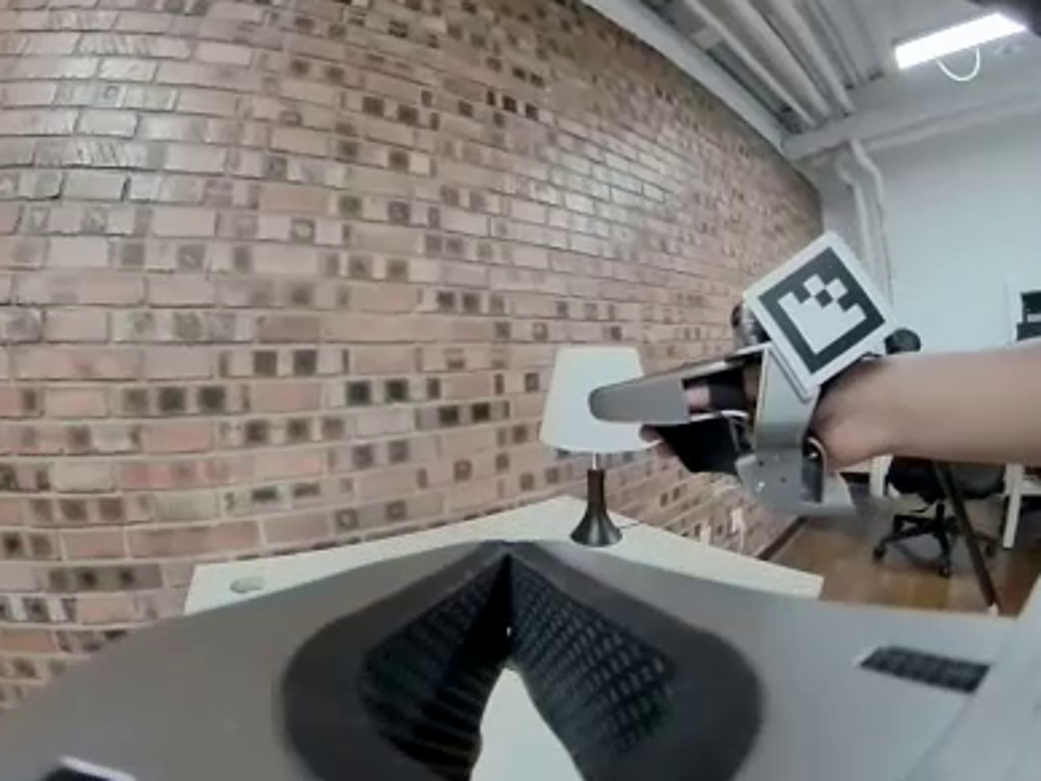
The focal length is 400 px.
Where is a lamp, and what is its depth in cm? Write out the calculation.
Position in the image: (580, 371)
Endpoints: (551, 446), (645, 446)
Size in the image = 645 - 551 = 94 px
Real size ≈ 15.0 cm
Distance from the camera = focal length · real size / size in the image = 400 · 15.0 / 94 = 63.8 cm
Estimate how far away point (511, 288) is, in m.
0.907
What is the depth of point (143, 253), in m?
0.532
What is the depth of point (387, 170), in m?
0.761
